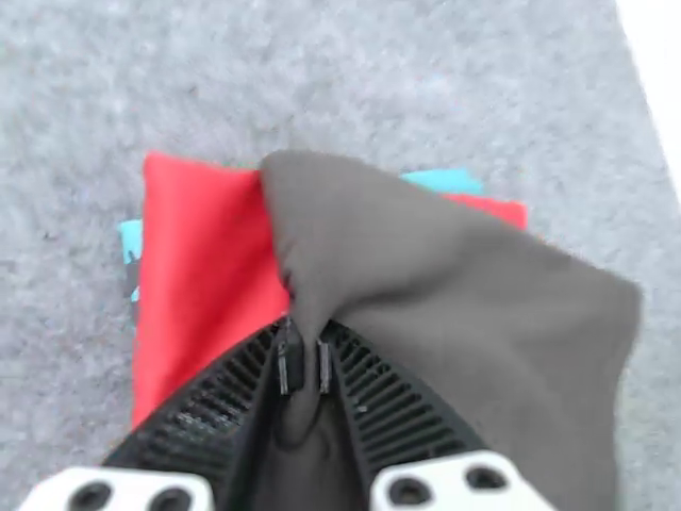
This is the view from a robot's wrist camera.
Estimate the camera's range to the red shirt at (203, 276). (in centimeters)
roughly 14.0 cm

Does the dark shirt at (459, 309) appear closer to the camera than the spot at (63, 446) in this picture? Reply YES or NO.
NO

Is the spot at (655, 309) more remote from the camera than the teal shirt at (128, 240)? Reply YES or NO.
YES

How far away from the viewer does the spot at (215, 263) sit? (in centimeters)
roughly 14.3 cm

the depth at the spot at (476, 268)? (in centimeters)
roughly 17.7 cm

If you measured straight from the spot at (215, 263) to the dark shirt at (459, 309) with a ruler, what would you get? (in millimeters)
roughly 87 mm

